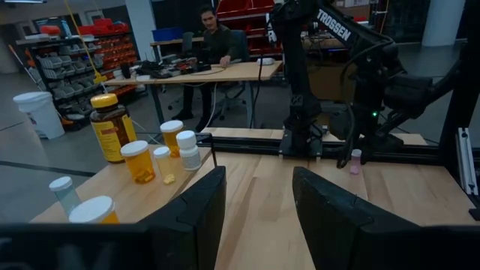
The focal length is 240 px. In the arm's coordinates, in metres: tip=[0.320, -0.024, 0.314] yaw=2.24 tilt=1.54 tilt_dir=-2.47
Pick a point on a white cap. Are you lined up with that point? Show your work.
White cap: at (133, 148)
Spot straight below the gripper: below the picture
Gap right in the picture ≈ -0.201 m
Gap up in the picture ≈ 0.276 m
Picture right, in the arm's axes = (cos(yaw), sin(yaw)) = (cos(2.24), sin(2.24)) = (-0.620, 0.784)
Picture up, in the arm's axes = (-sin(yaw), cos(yaw)) = (-0.784, -0.620)
Move = gap right × picture right + gap up × picture up = -0.201 × (-0.620, 0.784) + 0.276 × (-0.784, -0.620) = (-0.092, -0.329) m
New position = tip + move = (0.320, -0.024) + (-0.092, -0.329) = (0.228, -0.353) m
Distance to move = √((-0.092)² + (-0.329)²) = 0.342 m
Lined up (within 0.02 m)? 0.342 ≥ 0.02, so no
